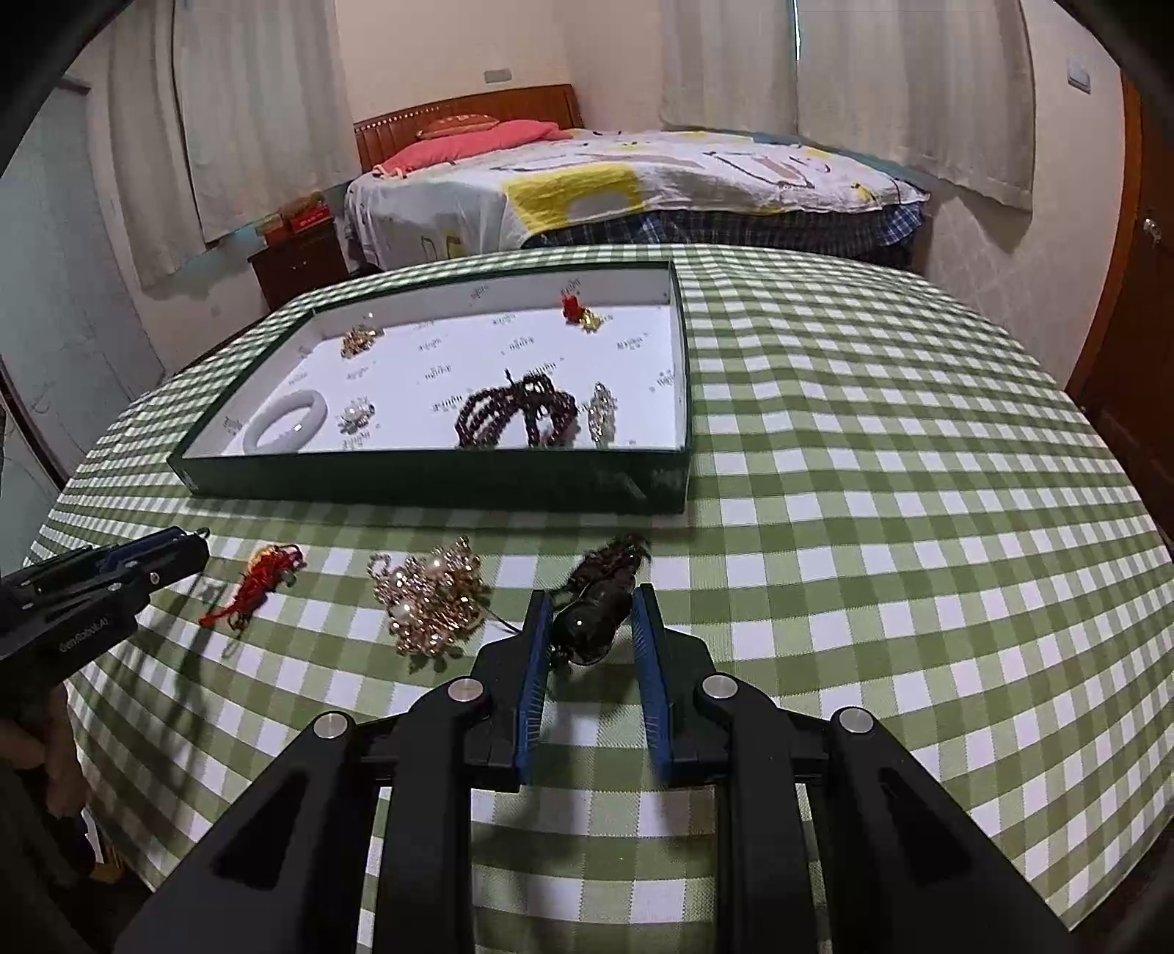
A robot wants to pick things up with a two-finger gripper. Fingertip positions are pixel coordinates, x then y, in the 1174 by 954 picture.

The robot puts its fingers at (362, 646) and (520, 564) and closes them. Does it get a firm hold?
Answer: Yes

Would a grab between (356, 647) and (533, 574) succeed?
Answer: Yes

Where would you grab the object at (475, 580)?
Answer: [[349, 636], [535, 563]]

